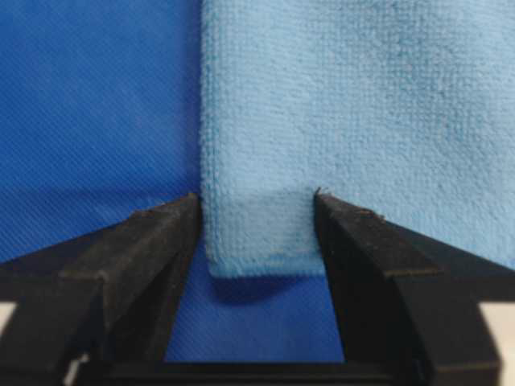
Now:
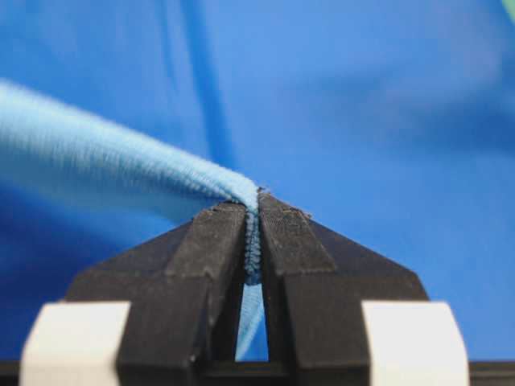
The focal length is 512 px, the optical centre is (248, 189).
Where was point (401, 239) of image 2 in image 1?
out of view
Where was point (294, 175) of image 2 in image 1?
out of view
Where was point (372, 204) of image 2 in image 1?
out of view
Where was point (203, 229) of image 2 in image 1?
on the gripper
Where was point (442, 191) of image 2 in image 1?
out of view
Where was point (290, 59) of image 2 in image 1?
out of view
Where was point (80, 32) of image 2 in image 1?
out of view
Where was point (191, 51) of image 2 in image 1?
out of view
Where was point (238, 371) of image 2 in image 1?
on the gripper
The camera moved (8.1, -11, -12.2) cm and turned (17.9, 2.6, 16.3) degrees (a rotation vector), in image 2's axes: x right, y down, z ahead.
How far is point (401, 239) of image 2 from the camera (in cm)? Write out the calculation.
Match in image 1: out of view, so can't triangulate
Depth ≈ 34.0 cm
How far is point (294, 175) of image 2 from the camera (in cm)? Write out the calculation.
Match in image 1: out of view, so can't triangulate
Depth ≈ 35.0 cm
